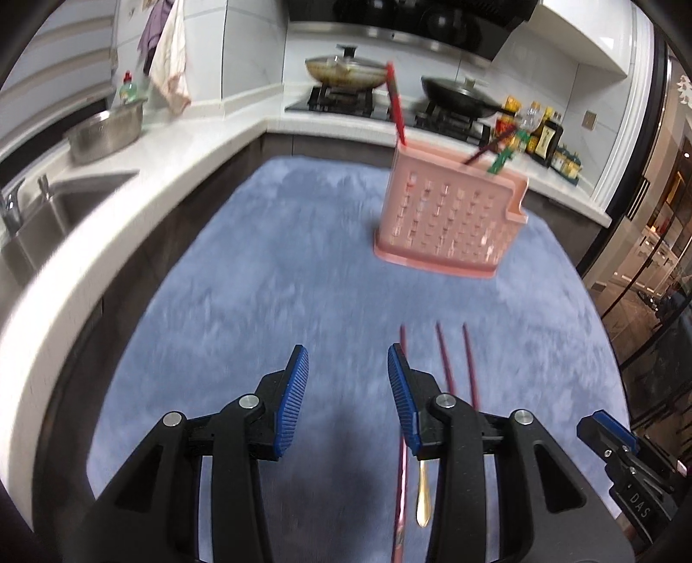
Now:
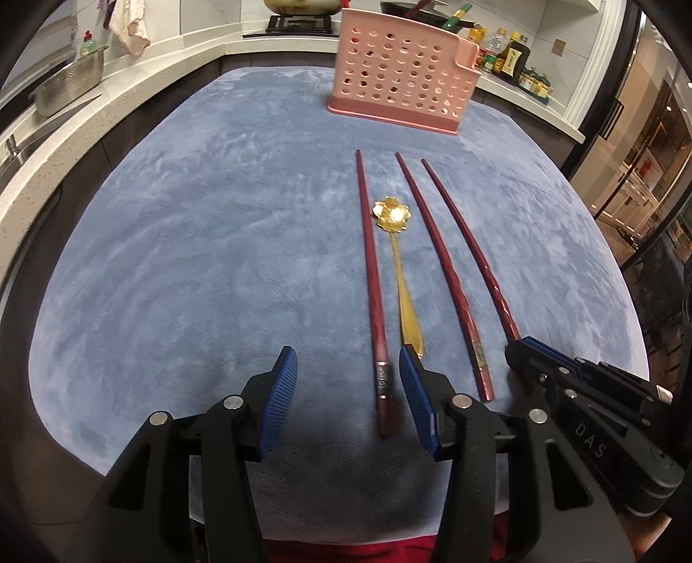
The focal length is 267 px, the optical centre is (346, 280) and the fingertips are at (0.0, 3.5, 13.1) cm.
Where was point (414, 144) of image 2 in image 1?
[453, 303]
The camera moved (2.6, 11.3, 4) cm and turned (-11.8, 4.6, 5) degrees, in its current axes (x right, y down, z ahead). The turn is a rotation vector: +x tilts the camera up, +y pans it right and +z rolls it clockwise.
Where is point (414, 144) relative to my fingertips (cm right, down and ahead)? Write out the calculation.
Same point in image 1: (453, 303)
Lens distortion: too large to triangulate
Depth ≈ 27.4 cm
Right of the camera ≈ 7.8 cm
Down from the camera ≈ -15.9 cm
Offset = (right, down, depth) − fingertips = (7.8, -15.9, 27.4) − (0.0, 3.5, 13.1) = (7.8, -19.4, 14.3) cm
Would closing now pinch that exact spot? no
